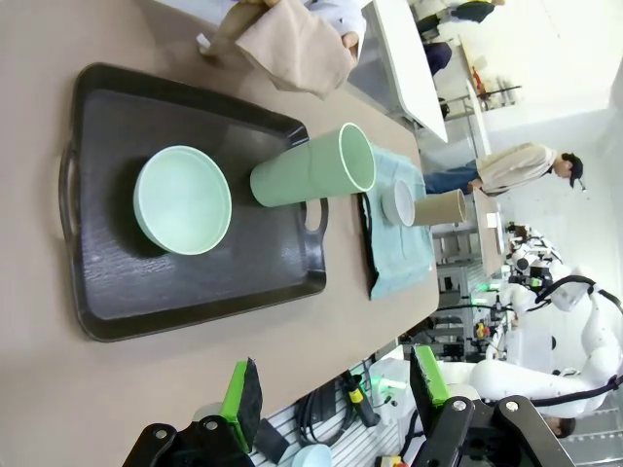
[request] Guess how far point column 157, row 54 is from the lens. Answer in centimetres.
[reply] 40.9 cm from the camera.
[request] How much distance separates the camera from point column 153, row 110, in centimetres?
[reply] The camera is 40.0 cm from point column 153, row 110.
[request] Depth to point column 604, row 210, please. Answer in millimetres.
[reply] Roughly 3309 mm from the viewpoint.
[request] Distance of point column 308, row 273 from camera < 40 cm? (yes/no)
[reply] no
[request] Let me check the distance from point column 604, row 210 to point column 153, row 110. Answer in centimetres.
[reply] I get 491.2 cm.
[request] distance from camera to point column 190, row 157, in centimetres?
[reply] Its depth is about 38.6 cm.
